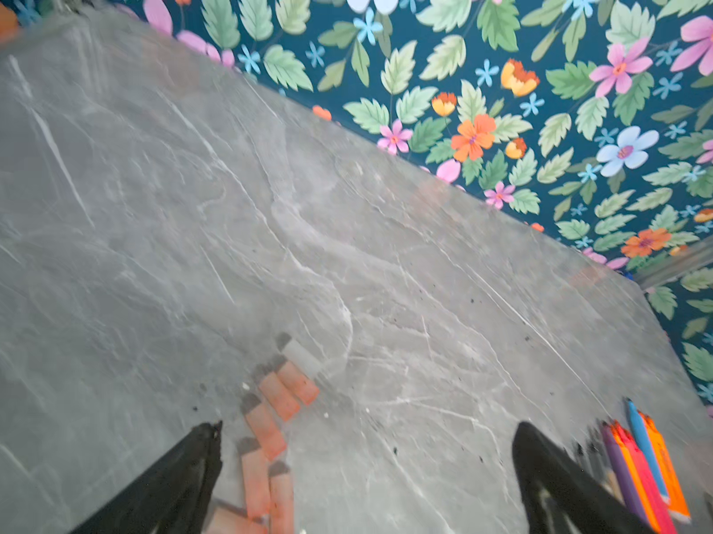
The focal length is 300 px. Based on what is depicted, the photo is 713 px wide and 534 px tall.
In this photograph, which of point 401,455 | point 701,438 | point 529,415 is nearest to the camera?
point 401,455

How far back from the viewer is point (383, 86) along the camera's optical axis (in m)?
0.478

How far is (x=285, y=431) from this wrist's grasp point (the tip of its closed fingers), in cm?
16.7

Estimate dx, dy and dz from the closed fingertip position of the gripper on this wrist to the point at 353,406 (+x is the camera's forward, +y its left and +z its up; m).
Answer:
(0.172, 0.005, -0.065)

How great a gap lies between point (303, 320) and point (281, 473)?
4.59 inches

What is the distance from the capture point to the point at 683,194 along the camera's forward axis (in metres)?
0.560

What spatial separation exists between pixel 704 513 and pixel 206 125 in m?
0.812

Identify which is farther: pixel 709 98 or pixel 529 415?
pixel 709 98

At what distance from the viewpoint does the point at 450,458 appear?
277 mm

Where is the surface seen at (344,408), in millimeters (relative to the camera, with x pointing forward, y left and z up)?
(262, 10, -117)

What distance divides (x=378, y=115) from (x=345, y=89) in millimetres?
66

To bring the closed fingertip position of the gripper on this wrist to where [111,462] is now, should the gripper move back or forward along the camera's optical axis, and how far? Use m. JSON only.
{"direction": "forward", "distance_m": 0.095}

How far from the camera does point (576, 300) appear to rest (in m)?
0.532

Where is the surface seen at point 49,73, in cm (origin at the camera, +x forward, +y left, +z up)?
(31.7, 31.0, 18.4)

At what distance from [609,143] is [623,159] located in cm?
4.7

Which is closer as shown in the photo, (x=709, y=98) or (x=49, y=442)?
(x=49, y=442)

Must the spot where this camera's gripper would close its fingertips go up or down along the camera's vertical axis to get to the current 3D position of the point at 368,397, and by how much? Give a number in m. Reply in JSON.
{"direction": "down", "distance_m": 0.061}

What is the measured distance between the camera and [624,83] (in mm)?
442

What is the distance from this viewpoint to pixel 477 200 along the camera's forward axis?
0.563 m

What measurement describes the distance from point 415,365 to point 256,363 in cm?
16.2

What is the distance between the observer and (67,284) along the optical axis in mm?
227

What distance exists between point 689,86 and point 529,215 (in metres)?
0.278

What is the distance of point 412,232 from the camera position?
431 mm

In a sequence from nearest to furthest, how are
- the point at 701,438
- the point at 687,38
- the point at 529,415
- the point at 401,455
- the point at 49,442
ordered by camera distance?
the point at 49,442
the point at 401,455
the point at 529,415
the point at 687,38
the point at 701,438

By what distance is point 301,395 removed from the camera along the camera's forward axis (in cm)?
24.2

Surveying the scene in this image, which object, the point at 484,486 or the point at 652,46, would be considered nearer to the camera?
the point at 484,486

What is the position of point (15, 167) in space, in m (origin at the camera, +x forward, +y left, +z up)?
(0.256, 0.278, 0.076)
